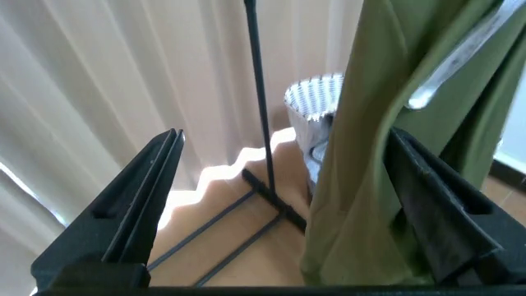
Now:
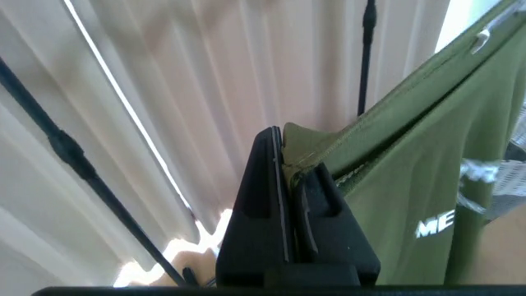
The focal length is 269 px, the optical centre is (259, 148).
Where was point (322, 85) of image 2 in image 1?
[227, 65]
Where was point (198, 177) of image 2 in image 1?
[70, 176]
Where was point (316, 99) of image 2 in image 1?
[222, 83]
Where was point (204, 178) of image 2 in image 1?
[78, 177]
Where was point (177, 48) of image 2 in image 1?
out of view
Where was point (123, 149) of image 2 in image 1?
out of view
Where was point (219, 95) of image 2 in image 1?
[82, 72]
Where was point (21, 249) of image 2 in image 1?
out of view
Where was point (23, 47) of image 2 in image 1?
out of view
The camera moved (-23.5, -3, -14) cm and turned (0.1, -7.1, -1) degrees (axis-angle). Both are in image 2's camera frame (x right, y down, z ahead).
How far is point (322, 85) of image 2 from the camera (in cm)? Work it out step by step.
Same point in image 1: (227, 65)
Lens distortion: small
Corrected for the turn = (227, 65) rotated by (-0.1, 7.1, 1) degrees = (262, 66)
Parallax in x = 262 - 322 = -60 px
Pixels from centre = 262 - 259 = 3 px
Depth = (focal length · move right - pixels from centre · move ahead) / parallax = (269 · (-23.5) - 3 · (-14)) / (-60) = (-6321.5 - (-42)) / (-60) = -6279.5 / (-60) = 104.7 cm
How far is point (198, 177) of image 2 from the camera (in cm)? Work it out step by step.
Same point in image 1: (70, 176)
Lens distortion: small
Corrected for the turn = (70, 176) rotated by (-0.1, 7.1, 1) degrees = (116, 172)
Parallax in x = 116 - 198 = -82 px
Pixels from centre = 116 - 259 = -143 px
Depth = (focal length · move right - pixels from centre · move ahead) / parallax = (269 · (-23.5) - (-143) · (-14)) / (-82) = (-6321.5 - 2002) / (-82) = -8323.5 / (-82) = 101.5 cm
